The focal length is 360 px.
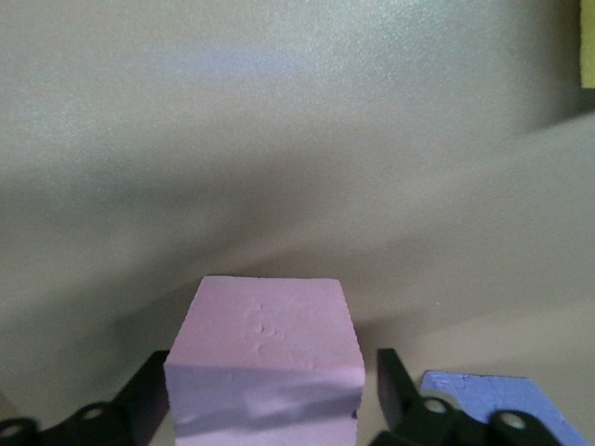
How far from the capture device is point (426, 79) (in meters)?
0.14

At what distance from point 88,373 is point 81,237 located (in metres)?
0.07

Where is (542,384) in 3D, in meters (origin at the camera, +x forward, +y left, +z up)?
(0.190, -0.129, -0.085)

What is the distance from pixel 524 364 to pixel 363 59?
172mm

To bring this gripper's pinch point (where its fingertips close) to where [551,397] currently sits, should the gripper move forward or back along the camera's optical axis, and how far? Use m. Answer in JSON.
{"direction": "forward", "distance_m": 0.029}

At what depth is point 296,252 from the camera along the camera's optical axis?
0.526 feet

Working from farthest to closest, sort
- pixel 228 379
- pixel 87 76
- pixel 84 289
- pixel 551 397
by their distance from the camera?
1. pixel 551 397
2. pixel 84 289
3. pixel 87 76
4. pixel 228 379

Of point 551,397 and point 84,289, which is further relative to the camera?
point 551,397

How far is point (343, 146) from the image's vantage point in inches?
5.71

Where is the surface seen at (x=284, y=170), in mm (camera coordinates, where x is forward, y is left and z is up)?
(148, 6, 22)

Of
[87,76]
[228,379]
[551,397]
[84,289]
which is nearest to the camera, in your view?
[228,379]

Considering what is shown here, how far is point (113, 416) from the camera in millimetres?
102

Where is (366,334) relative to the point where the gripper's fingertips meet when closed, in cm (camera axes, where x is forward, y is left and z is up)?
(1.2, -4.4, 0.6)

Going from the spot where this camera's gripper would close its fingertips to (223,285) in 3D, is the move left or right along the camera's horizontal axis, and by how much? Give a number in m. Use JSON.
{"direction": "left", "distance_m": 0.022}

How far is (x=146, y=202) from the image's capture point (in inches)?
5.94

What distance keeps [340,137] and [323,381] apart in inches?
3.54

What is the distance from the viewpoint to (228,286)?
15.5 cm

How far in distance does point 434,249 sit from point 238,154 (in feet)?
0.31

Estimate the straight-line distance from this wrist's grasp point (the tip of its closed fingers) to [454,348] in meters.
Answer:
0.09

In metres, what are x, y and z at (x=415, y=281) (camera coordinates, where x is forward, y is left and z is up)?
(0.167, -0.054, -0.026)

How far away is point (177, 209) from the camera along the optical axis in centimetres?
15.2

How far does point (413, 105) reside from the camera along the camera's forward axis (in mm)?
140

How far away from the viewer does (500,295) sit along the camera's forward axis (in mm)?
170

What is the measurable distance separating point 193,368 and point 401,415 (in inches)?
2.64

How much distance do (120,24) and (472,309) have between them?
0.629ft

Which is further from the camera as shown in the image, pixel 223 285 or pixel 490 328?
pixel 490 328

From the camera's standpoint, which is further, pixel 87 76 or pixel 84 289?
pixel 84 289
